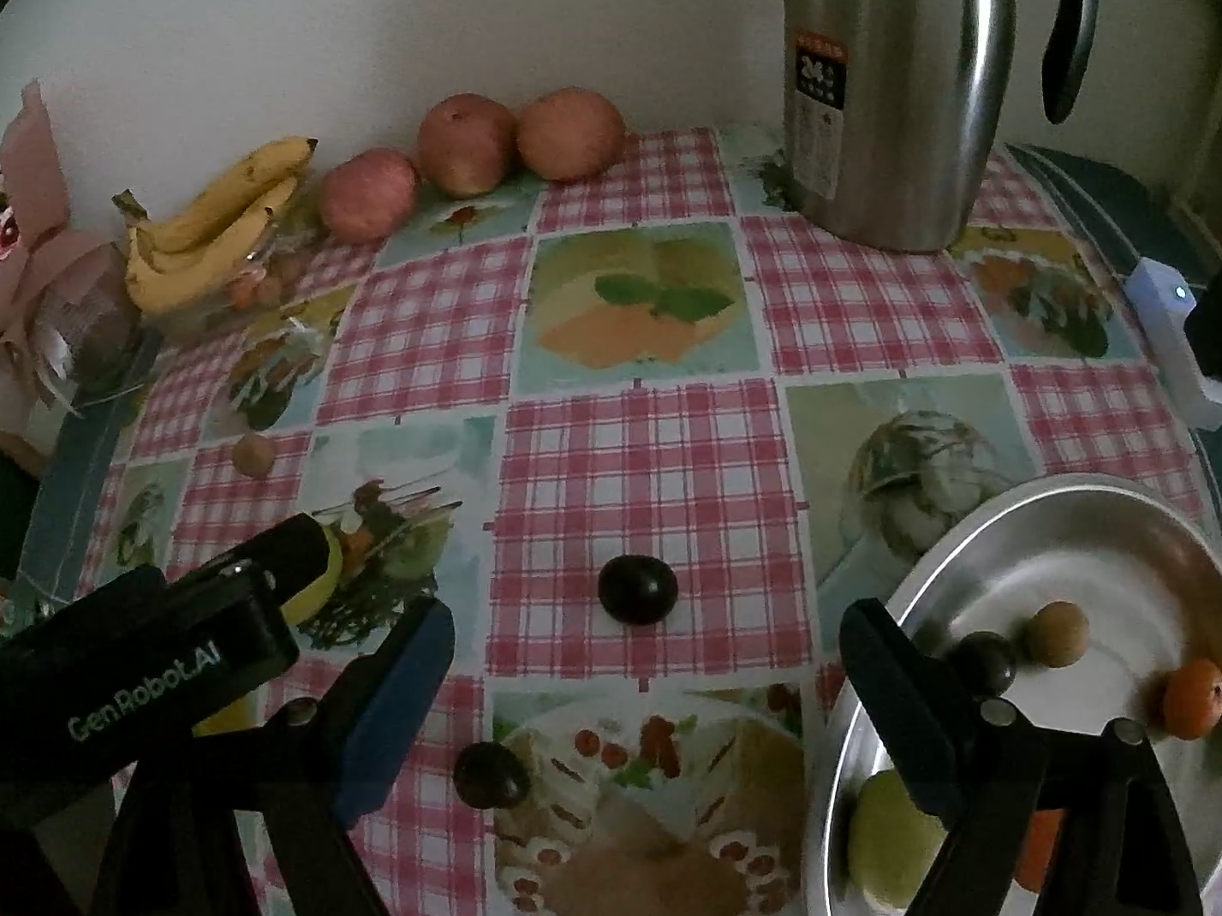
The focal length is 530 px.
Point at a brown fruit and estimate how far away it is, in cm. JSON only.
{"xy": [1058, 632], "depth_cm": 13.9}
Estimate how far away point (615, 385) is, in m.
0.236
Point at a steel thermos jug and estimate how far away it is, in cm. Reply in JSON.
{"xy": [894, 61], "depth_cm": 17.0}
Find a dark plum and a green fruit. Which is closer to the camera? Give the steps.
Dark plum: pixel (637, 589), depth ≈ 17.1 cm
Green fruit: pixel (890, 840), depth ≈ 11.3 cm
Depths: 11.3 < 17.1
Closer to the camera: green fruit
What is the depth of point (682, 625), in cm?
18.5
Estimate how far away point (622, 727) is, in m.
0.170
